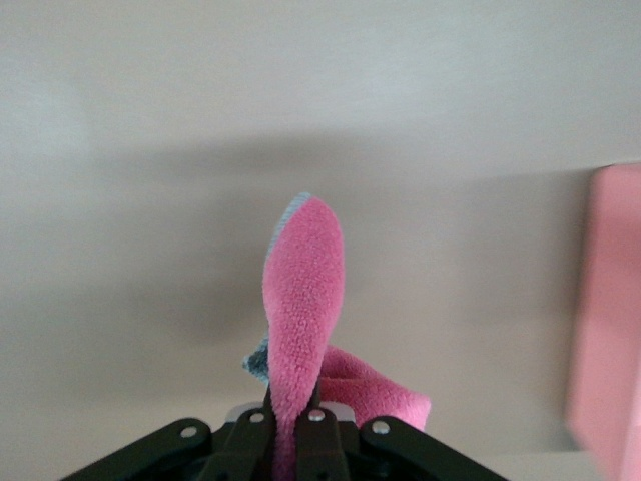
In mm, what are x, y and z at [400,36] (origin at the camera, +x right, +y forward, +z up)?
(64, 318, 170)

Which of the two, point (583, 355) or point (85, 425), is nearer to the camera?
point (583, 355)

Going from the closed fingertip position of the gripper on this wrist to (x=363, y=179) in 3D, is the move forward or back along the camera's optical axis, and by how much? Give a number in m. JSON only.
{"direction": "forward", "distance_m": 0.192}

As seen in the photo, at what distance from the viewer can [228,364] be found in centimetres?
41.8

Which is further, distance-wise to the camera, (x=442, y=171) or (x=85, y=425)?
(x=85, y=425)

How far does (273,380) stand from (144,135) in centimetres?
29.8

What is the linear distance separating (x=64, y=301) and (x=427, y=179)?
15.11 inches

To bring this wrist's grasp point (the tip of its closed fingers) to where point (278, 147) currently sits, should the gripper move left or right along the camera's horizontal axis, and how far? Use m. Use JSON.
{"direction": "left", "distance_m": 0.029}

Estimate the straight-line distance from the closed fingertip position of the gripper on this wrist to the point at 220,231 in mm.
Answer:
237

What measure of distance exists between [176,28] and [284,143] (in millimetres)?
128

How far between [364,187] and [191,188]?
16.0 centimetres

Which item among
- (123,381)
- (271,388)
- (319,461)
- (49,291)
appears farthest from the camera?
(123,381)

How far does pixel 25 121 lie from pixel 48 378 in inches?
10.81

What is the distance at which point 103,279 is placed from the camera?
390mm

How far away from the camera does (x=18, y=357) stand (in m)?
0.417

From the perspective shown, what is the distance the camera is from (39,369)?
0.422 m

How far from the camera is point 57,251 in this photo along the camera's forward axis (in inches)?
14.99

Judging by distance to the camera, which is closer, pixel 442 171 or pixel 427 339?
pixel 442 171

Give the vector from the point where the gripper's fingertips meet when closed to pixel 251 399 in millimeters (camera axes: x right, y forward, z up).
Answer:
(-69, 268, -116)

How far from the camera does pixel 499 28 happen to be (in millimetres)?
315

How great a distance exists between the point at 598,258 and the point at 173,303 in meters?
0.415

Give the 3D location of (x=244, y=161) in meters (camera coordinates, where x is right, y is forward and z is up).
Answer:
(-0.071, 0.352, 0.073)

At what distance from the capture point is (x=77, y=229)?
37.4 cm

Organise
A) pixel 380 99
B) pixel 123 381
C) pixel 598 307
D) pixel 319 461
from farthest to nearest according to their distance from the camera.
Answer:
pixel 123 381
pixel 598 307
pixel 380 99
pixel 319 461

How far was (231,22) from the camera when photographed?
316 mm

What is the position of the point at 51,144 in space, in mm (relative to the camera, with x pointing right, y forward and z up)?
(-247, 349, 88)

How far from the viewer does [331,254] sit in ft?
0.510
